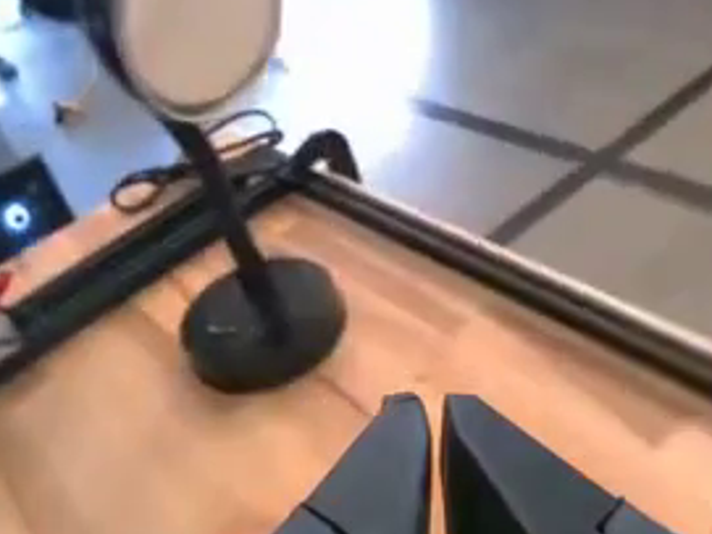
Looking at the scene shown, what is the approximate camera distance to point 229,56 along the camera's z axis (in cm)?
47.7

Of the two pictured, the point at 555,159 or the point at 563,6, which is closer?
the point at 555,159

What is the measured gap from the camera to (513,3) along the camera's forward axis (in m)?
3.38

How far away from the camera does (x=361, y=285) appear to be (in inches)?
27.32

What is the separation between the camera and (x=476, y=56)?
312.3 cm

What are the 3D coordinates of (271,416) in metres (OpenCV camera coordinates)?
(-0.059, 0.105, 0.600)

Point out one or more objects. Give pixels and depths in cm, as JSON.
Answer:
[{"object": "lamp", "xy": [200, 40], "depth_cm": 46.2}]

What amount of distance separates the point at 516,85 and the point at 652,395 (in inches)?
97.24

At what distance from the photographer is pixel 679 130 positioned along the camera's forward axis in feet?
7.96

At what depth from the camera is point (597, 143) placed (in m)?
2.48

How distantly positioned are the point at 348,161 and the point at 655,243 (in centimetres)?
144.5

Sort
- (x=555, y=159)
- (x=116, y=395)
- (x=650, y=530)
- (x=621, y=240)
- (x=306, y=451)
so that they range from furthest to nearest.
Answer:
(x=555, y=159) → (x=621, y=240) → (x=116, y=395) → (x=306, y=451) → (x=650, y=530)

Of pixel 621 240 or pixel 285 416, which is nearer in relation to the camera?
pixel 285 416

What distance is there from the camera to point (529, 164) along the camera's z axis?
8.147 ft

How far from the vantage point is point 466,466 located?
89 mm

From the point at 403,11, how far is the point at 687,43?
4.117 feet

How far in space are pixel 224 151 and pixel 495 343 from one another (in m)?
0.41

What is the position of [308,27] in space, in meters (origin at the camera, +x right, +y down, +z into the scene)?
(-0.203, -1.035, 3.769)
